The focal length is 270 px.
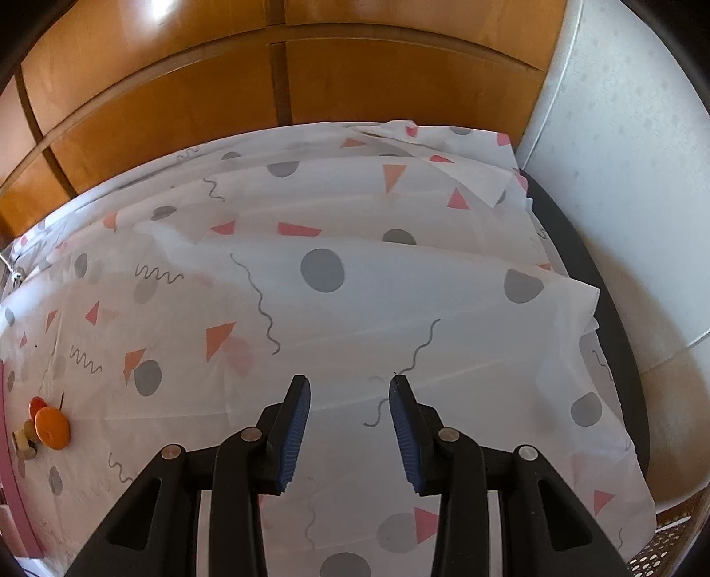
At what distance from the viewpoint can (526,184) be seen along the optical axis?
0.25 metres

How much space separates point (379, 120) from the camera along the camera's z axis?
0.986 feet

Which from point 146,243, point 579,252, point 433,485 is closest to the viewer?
point 433,485

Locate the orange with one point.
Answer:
(53, 427)

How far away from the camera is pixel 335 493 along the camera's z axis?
0.14 metres

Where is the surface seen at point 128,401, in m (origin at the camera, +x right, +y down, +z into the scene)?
(-0.175, 0.072, 0.154)

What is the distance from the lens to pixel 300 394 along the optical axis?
0.10m

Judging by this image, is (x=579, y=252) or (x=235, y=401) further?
(x=579, y=252)

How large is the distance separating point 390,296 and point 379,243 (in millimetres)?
35

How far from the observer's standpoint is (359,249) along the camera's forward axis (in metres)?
0.17

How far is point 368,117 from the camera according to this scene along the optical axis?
0.30m

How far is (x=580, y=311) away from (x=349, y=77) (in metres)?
0.34

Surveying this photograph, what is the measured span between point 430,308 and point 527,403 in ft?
0.35

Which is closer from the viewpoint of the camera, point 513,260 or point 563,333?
point 563,333

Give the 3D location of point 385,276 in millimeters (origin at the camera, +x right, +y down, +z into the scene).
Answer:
(24, -22, 175)

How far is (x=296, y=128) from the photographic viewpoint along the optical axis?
0.931 feet

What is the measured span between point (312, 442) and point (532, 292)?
0.568ft

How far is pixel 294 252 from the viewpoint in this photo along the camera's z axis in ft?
0.59
